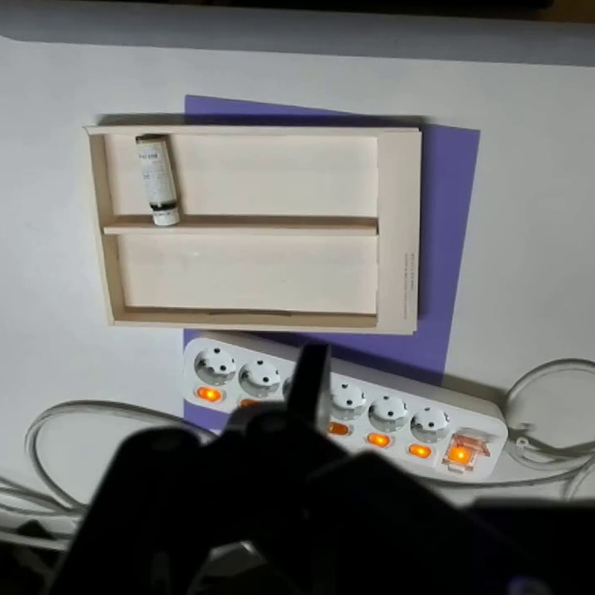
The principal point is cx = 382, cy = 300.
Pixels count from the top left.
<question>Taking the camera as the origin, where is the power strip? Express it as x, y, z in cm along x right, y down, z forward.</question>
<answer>(5.2, 12.5, 59.2)</answer>
